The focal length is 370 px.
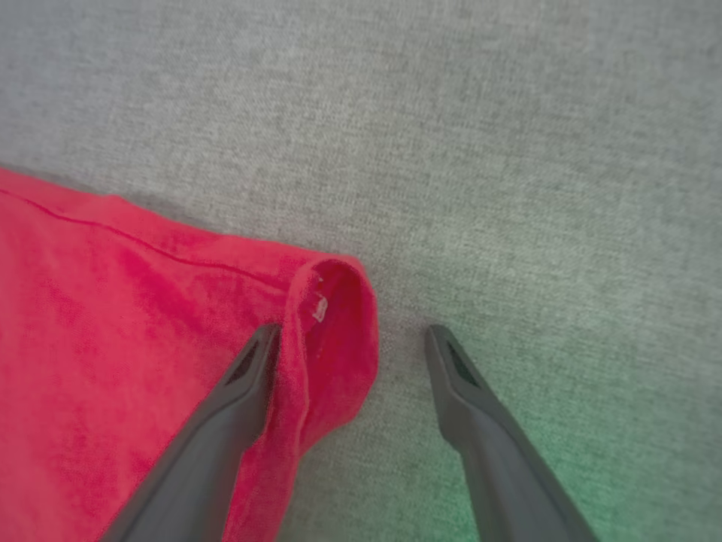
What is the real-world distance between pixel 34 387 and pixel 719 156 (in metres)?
0.21

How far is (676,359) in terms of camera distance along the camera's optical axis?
0.307 feet

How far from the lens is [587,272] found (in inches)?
3.84

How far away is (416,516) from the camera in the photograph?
96mm

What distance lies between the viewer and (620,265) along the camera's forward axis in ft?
0.32

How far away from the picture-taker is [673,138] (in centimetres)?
10.0

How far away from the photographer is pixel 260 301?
0.329 ft

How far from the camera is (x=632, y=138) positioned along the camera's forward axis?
10.1cm

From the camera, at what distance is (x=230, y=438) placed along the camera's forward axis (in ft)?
0.24

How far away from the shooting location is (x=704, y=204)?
0.10 m

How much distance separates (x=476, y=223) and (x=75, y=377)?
12.4 cm

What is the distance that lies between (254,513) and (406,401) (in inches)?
1.97

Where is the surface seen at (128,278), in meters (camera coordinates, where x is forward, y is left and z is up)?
(0.105, 0.068, -0.002)

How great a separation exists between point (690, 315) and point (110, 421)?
15.9cm

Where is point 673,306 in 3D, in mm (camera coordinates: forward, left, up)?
(95, -79, -9)

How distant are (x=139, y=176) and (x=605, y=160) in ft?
0.45

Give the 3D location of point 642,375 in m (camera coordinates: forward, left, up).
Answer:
(0.094, -0.070, -0.026)

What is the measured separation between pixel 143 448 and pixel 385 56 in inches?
5.23
